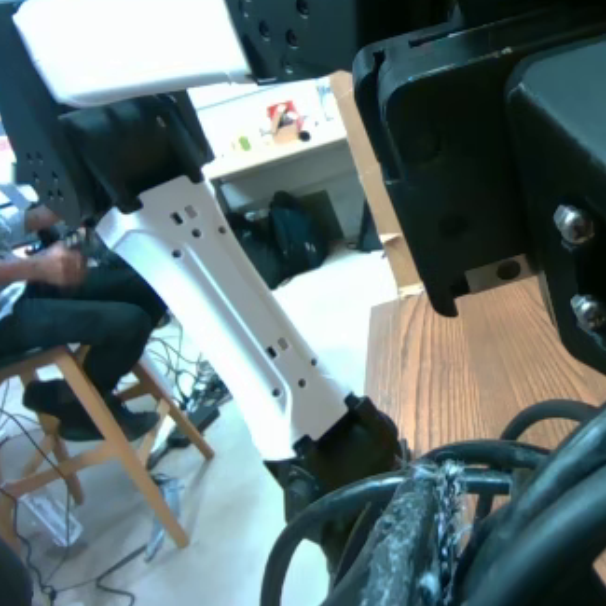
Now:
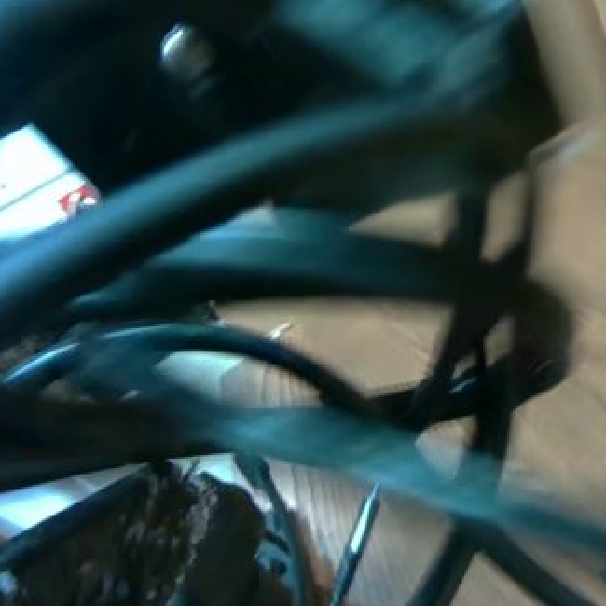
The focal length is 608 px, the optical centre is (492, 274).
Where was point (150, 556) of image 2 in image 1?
on the gripper
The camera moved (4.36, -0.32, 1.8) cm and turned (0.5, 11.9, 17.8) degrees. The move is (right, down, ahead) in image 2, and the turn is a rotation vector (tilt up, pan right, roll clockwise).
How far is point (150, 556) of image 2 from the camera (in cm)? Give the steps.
Match in image 1: it moves with the camera, so can't triangulate
Depth ≈ 8.7 cm
